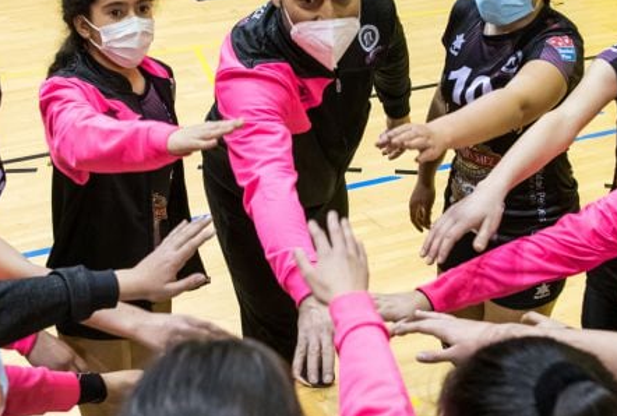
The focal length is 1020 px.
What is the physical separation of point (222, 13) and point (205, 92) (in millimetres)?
1824

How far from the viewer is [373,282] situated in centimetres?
471

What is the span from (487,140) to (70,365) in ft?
4.65

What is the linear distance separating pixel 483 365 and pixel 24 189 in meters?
4.58

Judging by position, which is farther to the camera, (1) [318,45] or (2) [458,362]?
(1) [318,45]

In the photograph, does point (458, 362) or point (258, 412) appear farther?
point (458, 362)

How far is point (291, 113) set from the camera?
288 cm

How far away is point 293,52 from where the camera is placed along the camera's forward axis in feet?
9.28

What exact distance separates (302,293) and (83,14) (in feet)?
3.72

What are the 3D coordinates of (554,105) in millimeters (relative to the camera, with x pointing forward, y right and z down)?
(3194, 762, -319)

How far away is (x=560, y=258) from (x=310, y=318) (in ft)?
2.16

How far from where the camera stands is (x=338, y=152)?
10.2ft

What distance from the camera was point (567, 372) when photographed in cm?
137

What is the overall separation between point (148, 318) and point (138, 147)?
18.5 inches

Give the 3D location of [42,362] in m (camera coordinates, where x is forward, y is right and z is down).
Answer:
(2.43, -0.64, 0.37)

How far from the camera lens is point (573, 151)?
605 cm

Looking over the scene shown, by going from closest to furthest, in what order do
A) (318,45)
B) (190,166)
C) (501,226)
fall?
1. (318,45)
2. (501,226)
3. (190,166)

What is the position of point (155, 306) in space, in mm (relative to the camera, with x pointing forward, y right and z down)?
(3289, -495, 317)

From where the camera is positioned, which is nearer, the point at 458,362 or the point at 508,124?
the point at 458,362

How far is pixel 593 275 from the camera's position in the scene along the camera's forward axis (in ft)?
9.92

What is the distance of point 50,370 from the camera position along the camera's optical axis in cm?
223

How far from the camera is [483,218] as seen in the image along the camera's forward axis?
251 centimetres

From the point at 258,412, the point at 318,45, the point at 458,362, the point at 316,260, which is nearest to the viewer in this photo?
the point at 258,412
